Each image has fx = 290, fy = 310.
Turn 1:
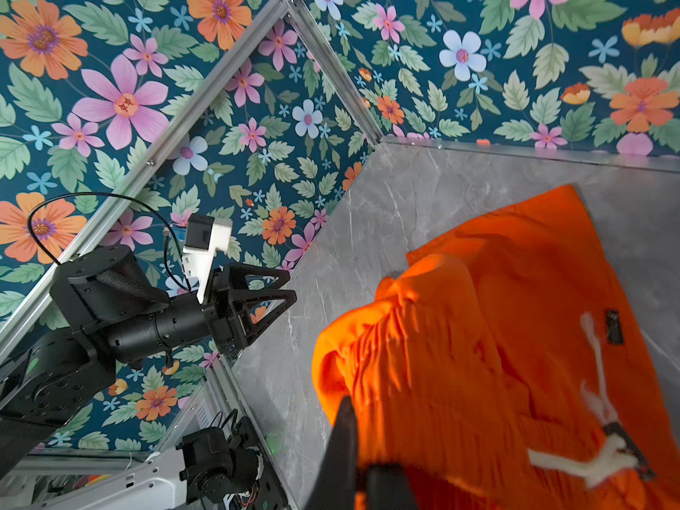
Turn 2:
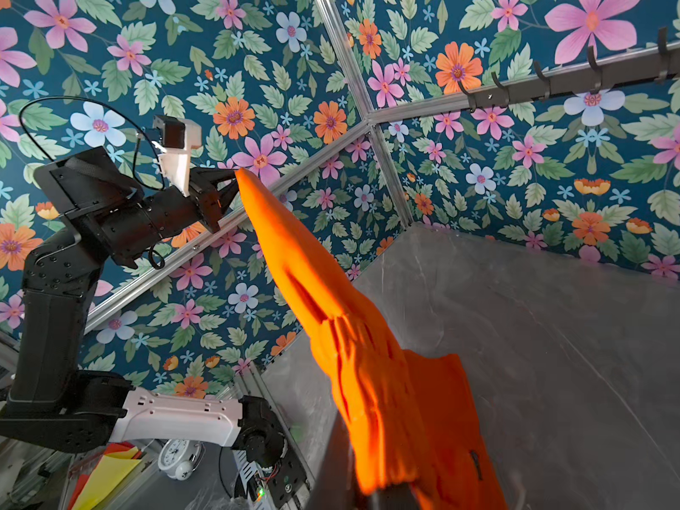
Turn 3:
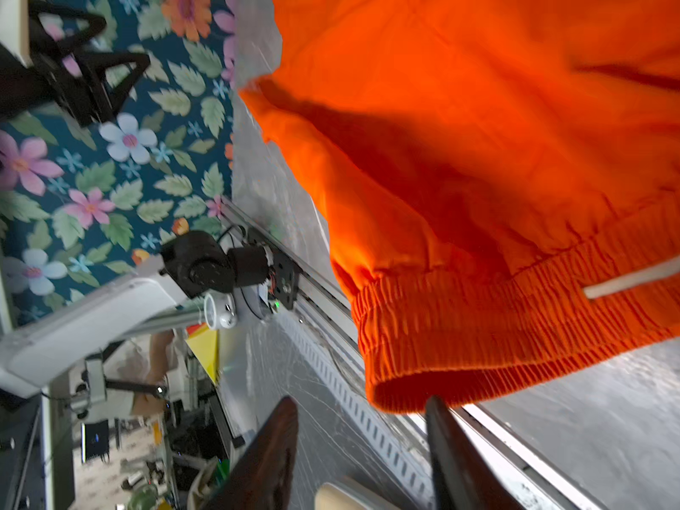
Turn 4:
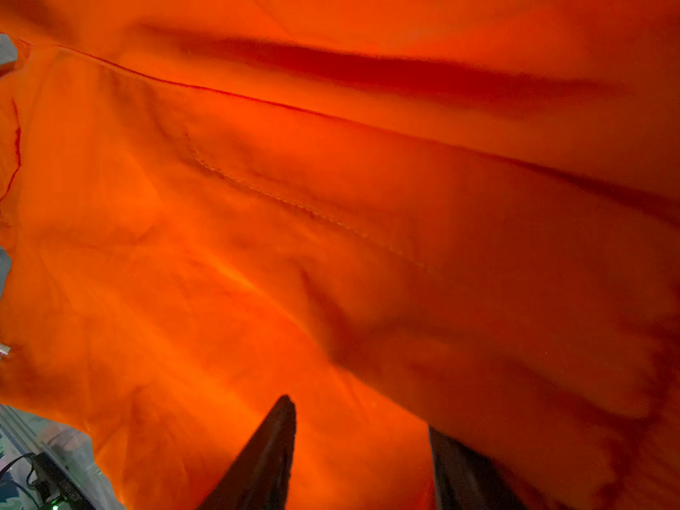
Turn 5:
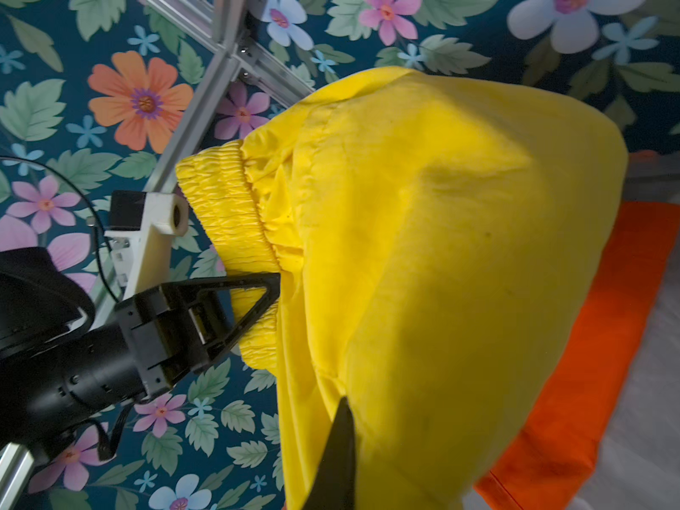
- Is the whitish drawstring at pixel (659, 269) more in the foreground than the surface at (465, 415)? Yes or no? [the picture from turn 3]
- Yes.
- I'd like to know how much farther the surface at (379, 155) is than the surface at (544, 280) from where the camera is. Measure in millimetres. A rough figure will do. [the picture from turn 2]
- About 352 millimetres.
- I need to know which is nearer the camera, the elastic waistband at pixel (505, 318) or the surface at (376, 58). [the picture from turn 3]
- The elastic waistband at pixel (505, 318), by the look of it.
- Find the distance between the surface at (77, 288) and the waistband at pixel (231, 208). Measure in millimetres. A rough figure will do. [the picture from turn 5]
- Just about 141 millimetres.
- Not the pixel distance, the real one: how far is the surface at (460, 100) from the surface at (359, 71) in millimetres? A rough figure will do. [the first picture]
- I'd say 265 millimetres.
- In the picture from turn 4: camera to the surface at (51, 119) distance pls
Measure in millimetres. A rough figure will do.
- Depth: 161 millimetres.
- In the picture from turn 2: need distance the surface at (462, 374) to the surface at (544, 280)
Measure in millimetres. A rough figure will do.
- My estimate is 303 millimetres.
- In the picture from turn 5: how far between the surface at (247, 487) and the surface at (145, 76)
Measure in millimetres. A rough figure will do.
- I'd say 637 millimetres.
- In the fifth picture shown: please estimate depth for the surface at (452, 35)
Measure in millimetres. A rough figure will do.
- 264 millimetres or so.
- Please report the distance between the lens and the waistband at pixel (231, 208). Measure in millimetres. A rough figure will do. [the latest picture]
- That's 215 millimetres.
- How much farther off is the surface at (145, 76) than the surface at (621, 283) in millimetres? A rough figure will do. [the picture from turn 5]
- The surface at (145, 76) is farther by 163 millimetres.
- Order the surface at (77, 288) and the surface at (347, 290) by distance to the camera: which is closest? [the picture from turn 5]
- It looks like the surface at (347, 290) is nearer.
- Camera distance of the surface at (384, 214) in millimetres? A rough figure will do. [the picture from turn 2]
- 1096 millimetres from the camera.
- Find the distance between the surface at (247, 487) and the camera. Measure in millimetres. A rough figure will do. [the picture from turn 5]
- I'd say 532 millimetres.
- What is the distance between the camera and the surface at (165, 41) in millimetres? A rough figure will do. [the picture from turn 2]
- That's 646 millimetres.
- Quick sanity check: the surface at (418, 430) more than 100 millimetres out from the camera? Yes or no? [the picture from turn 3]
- Yes.
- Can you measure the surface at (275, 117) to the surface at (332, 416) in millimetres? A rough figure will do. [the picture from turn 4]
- About 105 millimetres.
